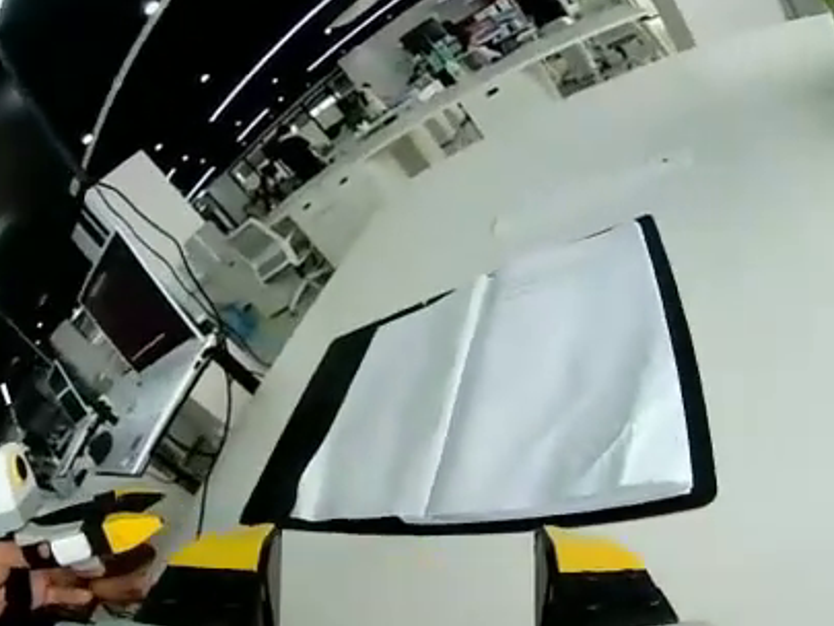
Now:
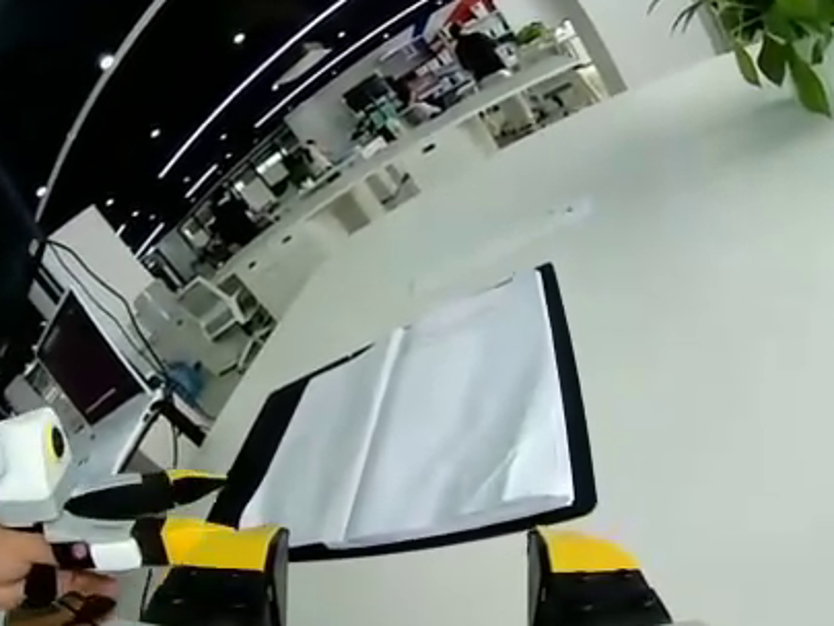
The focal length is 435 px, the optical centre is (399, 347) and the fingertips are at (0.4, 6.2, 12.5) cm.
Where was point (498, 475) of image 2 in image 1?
[613, 453]
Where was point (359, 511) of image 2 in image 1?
[443, 484]
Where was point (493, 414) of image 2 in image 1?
[603, 382]
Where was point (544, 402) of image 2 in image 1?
[662, 372]
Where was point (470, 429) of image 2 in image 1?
[577, 397]
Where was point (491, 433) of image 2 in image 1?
[602, 403]
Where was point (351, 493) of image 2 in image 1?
[433, 462]
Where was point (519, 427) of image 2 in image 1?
[635, 399]
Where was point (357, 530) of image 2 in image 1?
[441, 505]
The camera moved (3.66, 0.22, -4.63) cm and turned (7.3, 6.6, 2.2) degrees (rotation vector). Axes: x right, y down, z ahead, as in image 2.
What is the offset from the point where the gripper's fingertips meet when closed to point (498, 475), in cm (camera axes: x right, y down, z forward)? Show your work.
Same point in image 1: (613, 453)
Lens distortion: too large to triangulate
Estimated depth: about 28.7 cm
Right of the camera: about 6.9 cm
Down from the camera: about 8.9 cm
Offset = (right, down, depth) - fingertips = (6.9, 8.9, 28.7) - (0.4, 6.2, 12.5) = (6.5, 2.7, 16.2) cm
Between the fingers? no
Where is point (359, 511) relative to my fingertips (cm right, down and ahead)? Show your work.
Same point in image 1: (443, 484)
Lens distortion: too large to triangulate
Estimated depth: about 34.9 cm
Right of the camera: about -3.4 cm
Down from the camera: about 14.0 cm
Offset = (right, down, depth) - fingertips = (-3.4, 14.0, 34.9) - (0.4, 6.2, 12.5) = (-3.8, 7.8, 22.4) cm
Between the fingers? no
